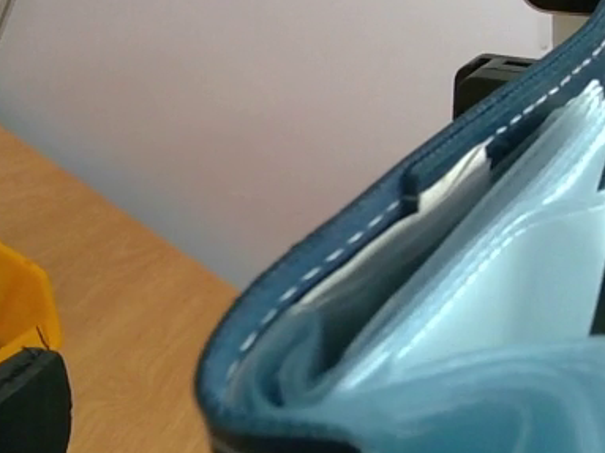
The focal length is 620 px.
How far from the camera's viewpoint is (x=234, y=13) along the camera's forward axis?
0.739 m

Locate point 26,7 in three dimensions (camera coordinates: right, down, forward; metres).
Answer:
(-0.373, -0.295, 0.803)

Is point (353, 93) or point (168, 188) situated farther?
point (168, 188)

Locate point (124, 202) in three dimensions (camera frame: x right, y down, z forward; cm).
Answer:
(-24.4, -3.4, 84.6)

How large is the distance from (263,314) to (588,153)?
0.048 meters

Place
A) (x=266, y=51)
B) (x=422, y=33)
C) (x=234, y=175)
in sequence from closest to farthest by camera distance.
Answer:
(x=422, y=33), (x=266, y=51), (x=234, y=175)

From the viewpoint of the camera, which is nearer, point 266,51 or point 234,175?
point 266,51

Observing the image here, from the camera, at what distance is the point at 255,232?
2.662 feet

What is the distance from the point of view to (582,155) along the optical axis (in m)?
0.078

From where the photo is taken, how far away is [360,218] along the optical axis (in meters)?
0.065

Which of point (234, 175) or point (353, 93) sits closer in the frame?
point (353, 93)

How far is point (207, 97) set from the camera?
0.777 m

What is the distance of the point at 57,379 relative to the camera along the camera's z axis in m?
0.094

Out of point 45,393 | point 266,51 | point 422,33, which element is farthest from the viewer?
point 266,51

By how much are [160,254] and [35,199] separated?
16.0cm

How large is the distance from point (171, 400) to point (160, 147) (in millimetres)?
354

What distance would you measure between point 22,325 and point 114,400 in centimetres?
10.1

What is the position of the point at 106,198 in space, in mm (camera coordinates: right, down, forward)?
(-270, -40, 852)

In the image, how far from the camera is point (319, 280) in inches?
2.47

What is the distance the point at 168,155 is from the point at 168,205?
0.069 m

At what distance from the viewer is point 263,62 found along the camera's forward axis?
74.8cm

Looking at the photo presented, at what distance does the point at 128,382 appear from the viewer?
0.574m

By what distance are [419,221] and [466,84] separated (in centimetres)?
11.3
